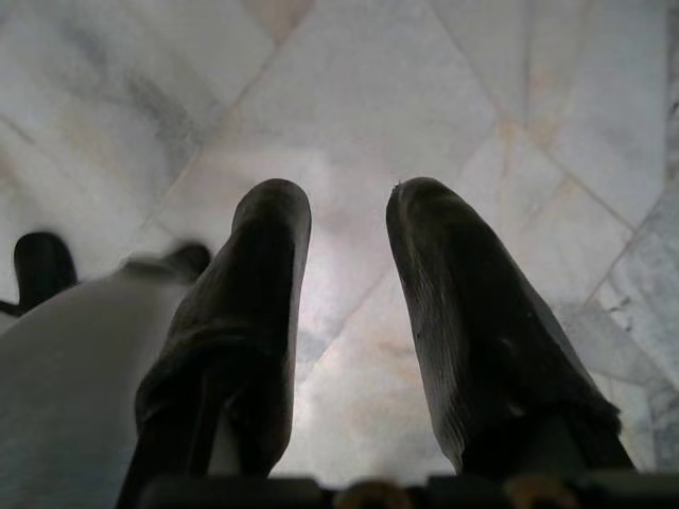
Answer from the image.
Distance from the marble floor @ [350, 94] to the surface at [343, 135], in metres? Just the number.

0.060

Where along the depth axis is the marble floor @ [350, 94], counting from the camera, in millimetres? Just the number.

639

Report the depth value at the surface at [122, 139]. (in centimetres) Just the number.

59.7

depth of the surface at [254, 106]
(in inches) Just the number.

24.4

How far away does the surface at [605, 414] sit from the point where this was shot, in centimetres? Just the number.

7.3

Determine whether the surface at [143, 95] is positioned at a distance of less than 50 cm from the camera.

No.

